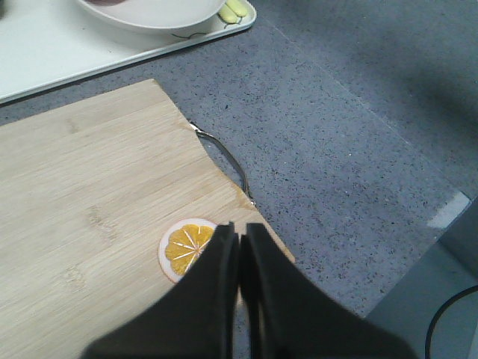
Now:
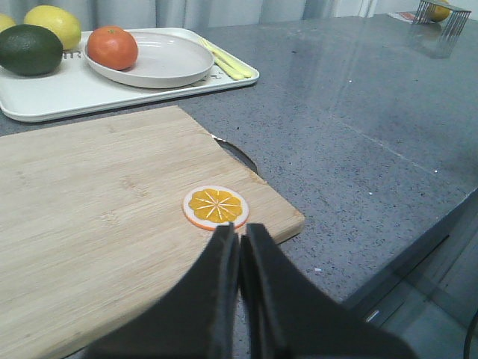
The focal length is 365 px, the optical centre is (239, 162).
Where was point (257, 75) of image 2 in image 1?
[254, 16]
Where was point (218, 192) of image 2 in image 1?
[199, 229]
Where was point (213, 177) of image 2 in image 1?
[195, 202]
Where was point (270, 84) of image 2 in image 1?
[269, 26]
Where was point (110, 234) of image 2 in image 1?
[76, 301]
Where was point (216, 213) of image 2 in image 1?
hidden
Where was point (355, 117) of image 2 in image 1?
[364, 81]
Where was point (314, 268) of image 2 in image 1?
hidden
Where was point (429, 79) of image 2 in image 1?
[456, 12]
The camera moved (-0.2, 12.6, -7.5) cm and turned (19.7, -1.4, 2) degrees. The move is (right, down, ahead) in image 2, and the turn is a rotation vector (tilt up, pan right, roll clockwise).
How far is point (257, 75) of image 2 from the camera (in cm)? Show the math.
In image 1: (254, 16)
Lens distortion: small
Without the rotation = (254, 16) rotated by (-19.7, 1.4, -2) degrees = (259, 148)
Disparity in y = 148 - 75 = 73 px
Pixels from centre = 148 - 162 = -14 px
Depth = (focal length · move down - pixels from centre · move ahead) / disparity = (365 · 12.6 - (-14) · (-7.5)) / 73 = (4599 - 105) / 73 = 4494 / 73 = 61.6 cm
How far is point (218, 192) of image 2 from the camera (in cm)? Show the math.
In image 1: (199, 229)
Lens distortion: small
Without the rotation = (199, 229) rotated by (-19.7, 1.4, -2) degrees = (208, 375)
Disparity in y = 375 - 192 = 183 px
Pixels from centre = 375 - 162 = 213 px
Depth = (focal length · move down - pixels from centre · move ahead) / disparity = (365 · 12.6 - 213 · (-7.5)) / 183 = (4599 - (-1597.5)) / 183 = 6196.5 / 183 = 33.9 cm
